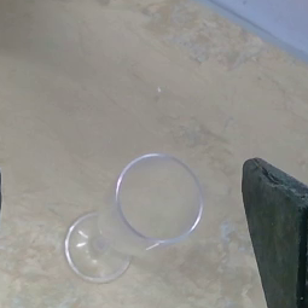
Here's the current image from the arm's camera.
Measured from the camera, the farther of point 76,247 and point 252,92 is point 252,92.
Looking through the camera, point 261,197 is about 131 mm away.
The vector from point 76,247 to point 143,107 has a length of 170 mm.
Taking depth into account, point 170,70 and point 252,92 are 106 mm apart.
The depth of point 163,14 is 586 mm.
The distance from point 163,14 to point 261,197 is 492 mm.
